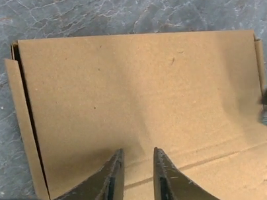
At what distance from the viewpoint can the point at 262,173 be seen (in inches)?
7.92

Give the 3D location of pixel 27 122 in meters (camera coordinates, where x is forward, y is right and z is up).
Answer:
(0.134, -0.054, -0.012)

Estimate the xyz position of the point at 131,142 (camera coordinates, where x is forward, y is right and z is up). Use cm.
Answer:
(15.5, -0.1, -2.6)

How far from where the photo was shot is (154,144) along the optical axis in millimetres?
162

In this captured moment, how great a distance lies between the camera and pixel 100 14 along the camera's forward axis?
0.671ft

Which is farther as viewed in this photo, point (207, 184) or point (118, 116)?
point (207, 184)

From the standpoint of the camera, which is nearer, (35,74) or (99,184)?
(99,184)

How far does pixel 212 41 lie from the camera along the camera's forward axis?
187 mm

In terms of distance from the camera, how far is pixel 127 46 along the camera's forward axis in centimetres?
15.8

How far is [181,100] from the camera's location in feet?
0.565

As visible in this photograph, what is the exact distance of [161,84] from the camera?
166 millimetres

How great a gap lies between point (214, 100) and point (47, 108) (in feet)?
0.373

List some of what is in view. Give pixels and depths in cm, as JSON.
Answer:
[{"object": "flattened cardboard box", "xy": [144, 90], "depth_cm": 16.1}]

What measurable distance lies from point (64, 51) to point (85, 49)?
0.45 inches

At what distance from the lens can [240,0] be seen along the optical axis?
0.895 feet

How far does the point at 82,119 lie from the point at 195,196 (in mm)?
83

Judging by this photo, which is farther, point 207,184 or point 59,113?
point 207,184

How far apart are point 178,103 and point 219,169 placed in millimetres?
59
